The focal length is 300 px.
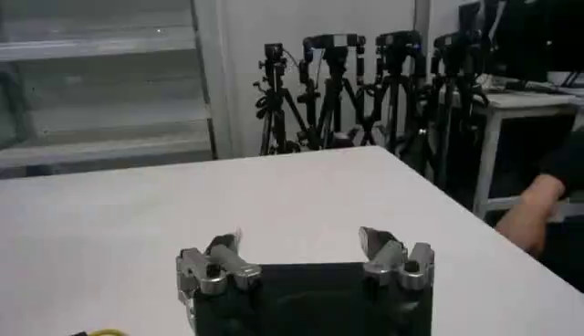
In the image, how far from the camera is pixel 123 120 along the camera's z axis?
4.712 ft

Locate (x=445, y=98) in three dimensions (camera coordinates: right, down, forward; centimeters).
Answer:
(65.8, -33.1, 131.7)

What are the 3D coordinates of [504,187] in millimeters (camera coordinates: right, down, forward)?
(985, 65, 1414)

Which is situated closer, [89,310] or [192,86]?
[89,310]

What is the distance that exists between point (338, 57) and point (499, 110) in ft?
2.298

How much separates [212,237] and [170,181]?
10.20 inches

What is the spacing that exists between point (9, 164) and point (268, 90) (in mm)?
1000

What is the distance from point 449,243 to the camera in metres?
0.366

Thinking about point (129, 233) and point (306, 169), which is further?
point (306, 169)

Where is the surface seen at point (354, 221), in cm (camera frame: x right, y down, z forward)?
(8.3, 6.7, 42.9)

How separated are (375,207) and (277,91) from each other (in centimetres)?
80.2

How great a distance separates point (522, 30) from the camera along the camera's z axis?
126.7 centimetres

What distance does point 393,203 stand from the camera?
1.548 ft

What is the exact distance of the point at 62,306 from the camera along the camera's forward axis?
12.12 inches

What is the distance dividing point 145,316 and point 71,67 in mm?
1490

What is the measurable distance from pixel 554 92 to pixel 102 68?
2.061 meters

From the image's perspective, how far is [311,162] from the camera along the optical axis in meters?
0.667

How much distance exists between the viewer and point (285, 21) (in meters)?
1.559

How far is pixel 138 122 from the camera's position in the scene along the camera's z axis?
4.734ft

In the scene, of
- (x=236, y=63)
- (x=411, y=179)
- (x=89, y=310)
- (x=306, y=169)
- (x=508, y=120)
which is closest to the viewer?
(x=89, y=310)

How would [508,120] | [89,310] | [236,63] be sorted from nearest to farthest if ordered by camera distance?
1. [89,310]
2. [508,120]
3. [236,63]

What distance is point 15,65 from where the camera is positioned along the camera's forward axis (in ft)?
4.325

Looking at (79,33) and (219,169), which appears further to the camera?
(79,33)
